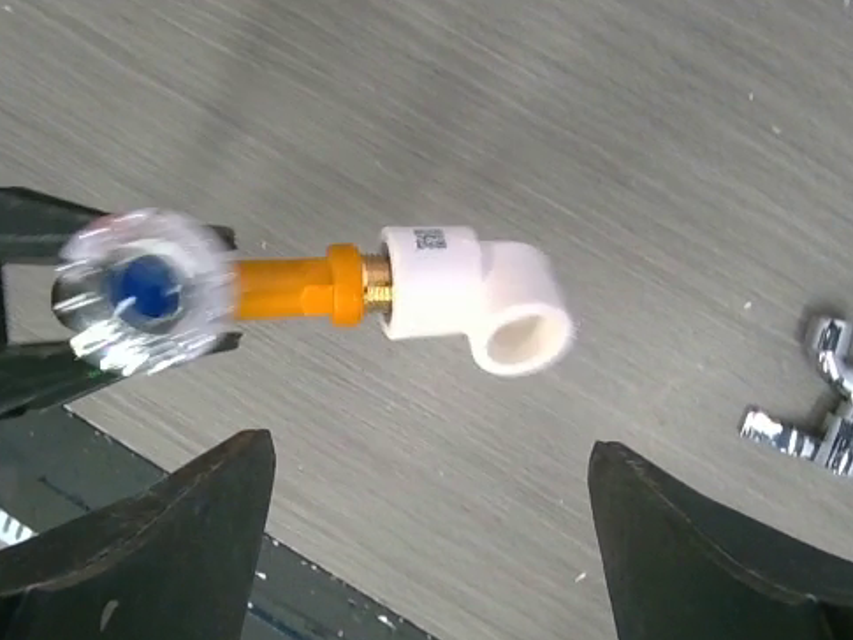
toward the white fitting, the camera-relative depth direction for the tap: closer
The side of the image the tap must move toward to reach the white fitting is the left.
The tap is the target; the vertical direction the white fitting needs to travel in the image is down.
